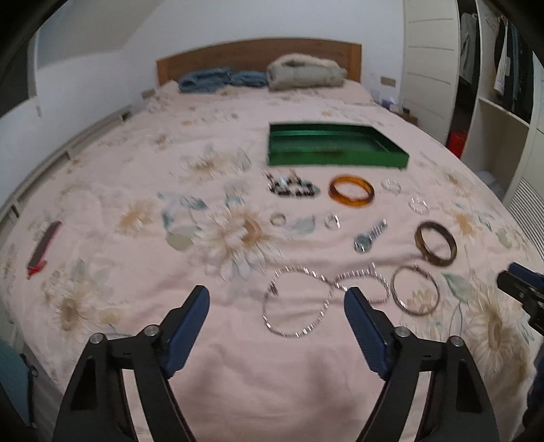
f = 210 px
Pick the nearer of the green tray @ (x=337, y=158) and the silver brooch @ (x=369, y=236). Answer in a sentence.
Of the two, the green tray @ (x=337, y=158) and the silver brooch @ (x=369, y=236), the one nearest the camera is the silver brooch.
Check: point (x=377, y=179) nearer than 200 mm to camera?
Nope.
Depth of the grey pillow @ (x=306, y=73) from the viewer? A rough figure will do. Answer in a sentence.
The range from the camera to the grey pillow @ (x=306, y=73) is 1089 mm.
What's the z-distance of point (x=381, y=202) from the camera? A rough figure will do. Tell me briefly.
The image puts point (x=381, y=202) at a depth of 303 mm.
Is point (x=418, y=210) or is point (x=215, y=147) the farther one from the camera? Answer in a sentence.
Comparing how far point (x=418, y=210) and point (x=215, y=147) are from the camera, the farther is point (x=215, y=147).
